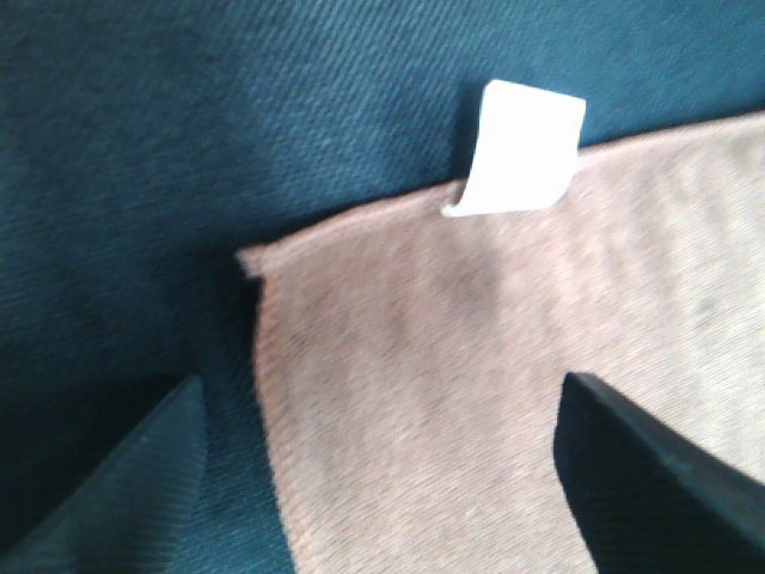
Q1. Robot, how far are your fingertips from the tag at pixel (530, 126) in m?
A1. About 0.074 m

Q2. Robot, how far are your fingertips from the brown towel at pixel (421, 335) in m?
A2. About 0.020 m

